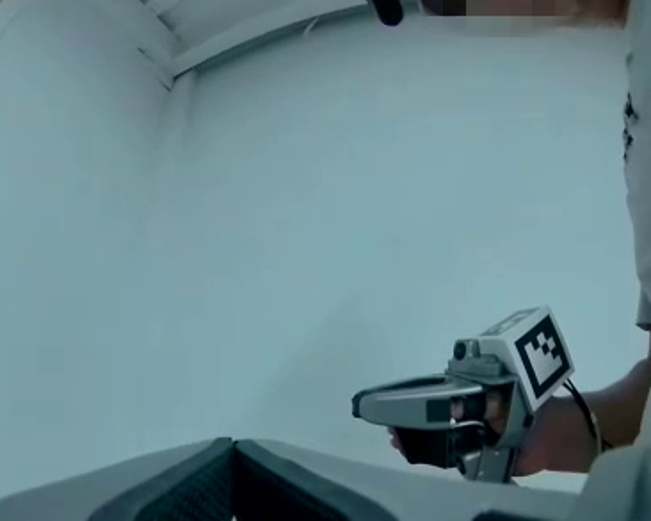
Which of the point at <178, 68> or the point at <168, 194> is the shorter distance from the camera? It's the point at <168, 194>.
Please tell me the depth of the point at <66, 230> as seen from the camera. (in centimetres) The depth is 72.1 cm.
Need to know if the point at <248, 212> is further from the camera than the point at <452, 216>. Answer yes or no. yes
Do you think the point at <4, 182> or the point at <64, 88> is closer to the camera? Pretty sure it's the point at <4, 182>.
How far is the point at <178, 68> from the point at <64, 88> in centimetres? 82.3 cm or so.
